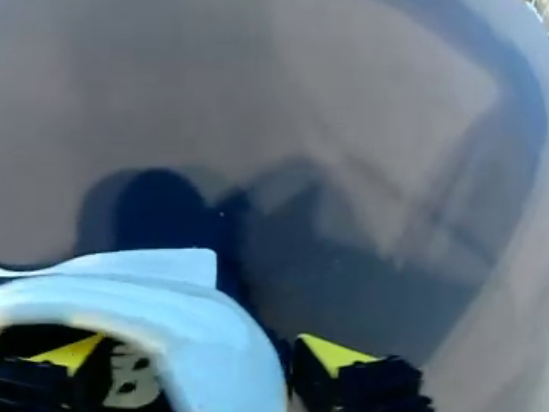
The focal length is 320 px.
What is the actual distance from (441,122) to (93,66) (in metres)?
0.247

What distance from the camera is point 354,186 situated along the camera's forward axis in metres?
0.194

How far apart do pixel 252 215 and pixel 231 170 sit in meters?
0.027

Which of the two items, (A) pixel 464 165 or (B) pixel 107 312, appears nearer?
(B) pixel 107 312

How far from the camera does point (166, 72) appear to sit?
16.7 cm

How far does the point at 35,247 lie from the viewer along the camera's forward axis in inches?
5.42

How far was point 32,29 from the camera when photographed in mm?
143

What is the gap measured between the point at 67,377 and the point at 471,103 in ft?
1.064

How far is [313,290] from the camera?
180 mm

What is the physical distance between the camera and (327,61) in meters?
0.198

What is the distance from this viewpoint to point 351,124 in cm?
19.8

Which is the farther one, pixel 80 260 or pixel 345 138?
pixel 345 138

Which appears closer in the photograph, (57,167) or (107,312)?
(107,312)

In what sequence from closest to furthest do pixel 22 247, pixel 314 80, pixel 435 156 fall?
pixel 22 247 < pixel 314 80 < pixel 435 156

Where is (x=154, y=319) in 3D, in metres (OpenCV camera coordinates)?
(-0.030, 0.029, 0.074)

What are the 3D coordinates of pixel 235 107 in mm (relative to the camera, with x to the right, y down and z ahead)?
(-21, -56, 177)

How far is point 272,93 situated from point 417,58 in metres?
0.138

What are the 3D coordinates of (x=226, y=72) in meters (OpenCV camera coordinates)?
(-0.026, -0.079, 0.177)

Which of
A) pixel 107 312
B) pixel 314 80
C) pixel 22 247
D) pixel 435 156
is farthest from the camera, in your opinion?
pixel 435 156

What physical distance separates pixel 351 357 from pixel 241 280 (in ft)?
0.300

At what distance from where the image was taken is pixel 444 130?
0.737ft

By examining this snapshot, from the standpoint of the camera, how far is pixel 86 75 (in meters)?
0.153

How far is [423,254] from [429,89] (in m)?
0.126
